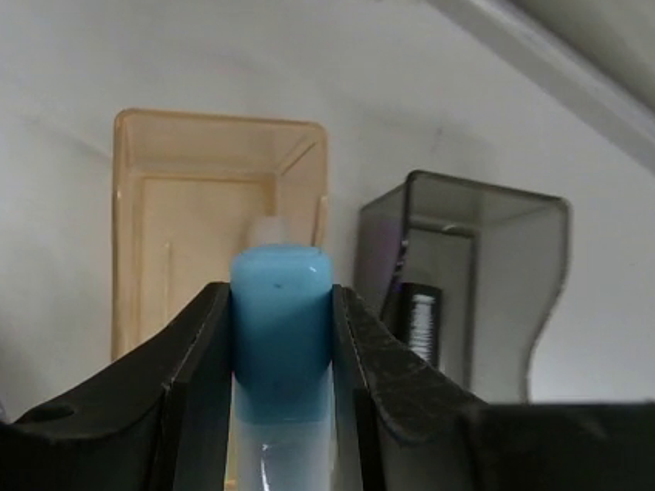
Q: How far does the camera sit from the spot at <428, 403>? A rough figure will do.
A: ~77 millimetres.
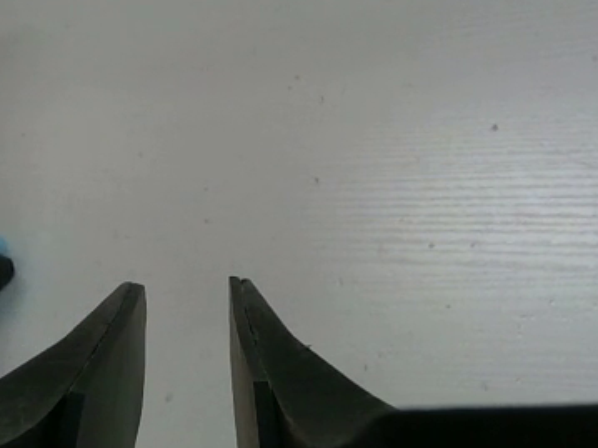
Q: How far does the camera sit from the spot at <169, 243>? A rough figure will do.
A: ~338 millimetres.
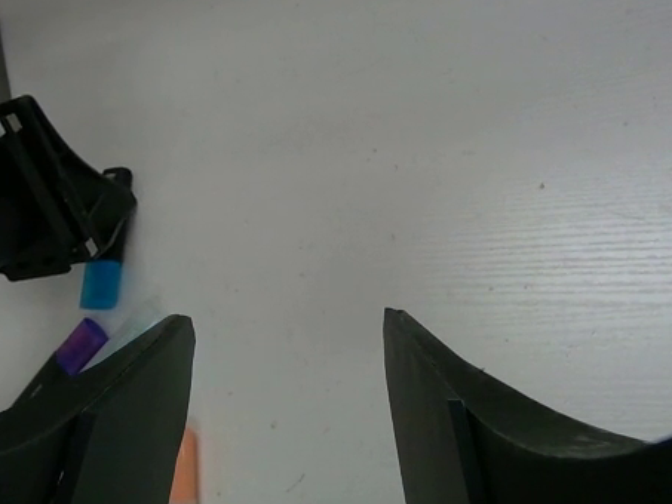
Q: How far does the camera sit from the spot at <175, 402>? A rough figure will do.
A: ~125 millimetres.
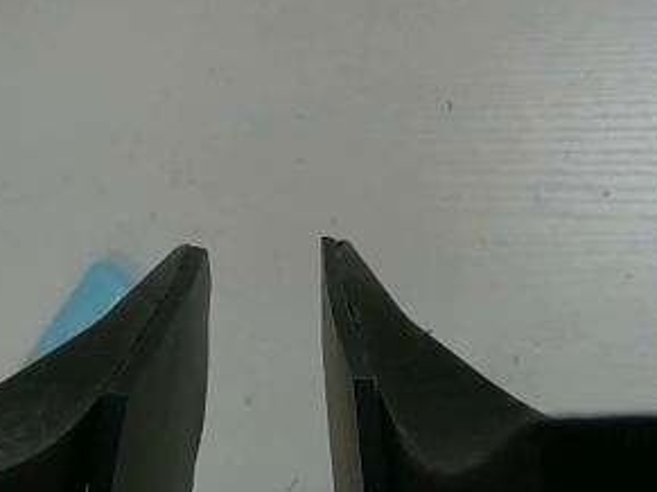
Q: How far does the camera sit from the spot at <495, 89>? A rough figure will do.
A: ~321 millimetres.
